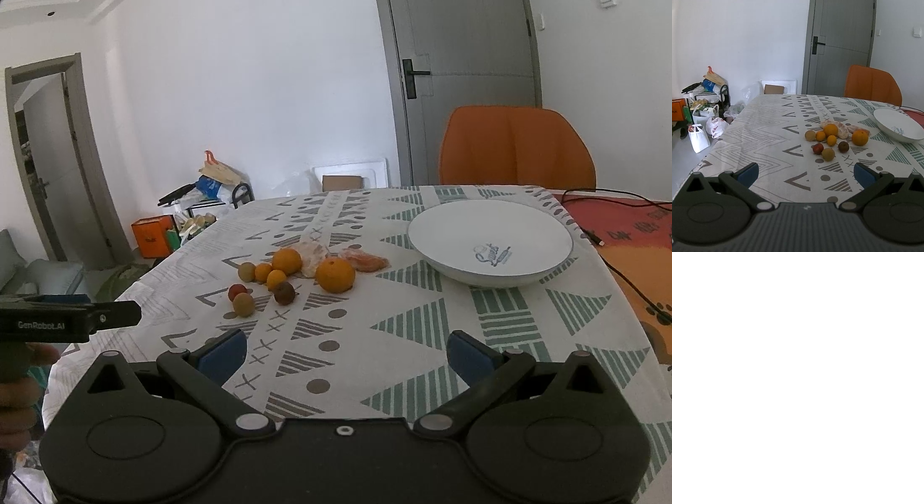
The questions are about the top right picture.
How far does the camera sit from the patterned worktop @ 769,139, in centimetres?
34.1 centimetres
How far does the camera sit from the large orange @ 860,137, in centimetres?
34.2 centimetres
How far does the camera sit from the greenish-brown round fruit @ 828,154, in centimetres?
29.5 centimetres
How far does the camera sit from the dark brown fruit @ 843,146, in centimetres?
32.2 centimetres
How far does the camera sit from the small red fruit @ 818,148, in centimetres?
30.9 centimetres
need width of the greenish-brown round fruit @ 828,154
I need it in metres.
0.028 metres
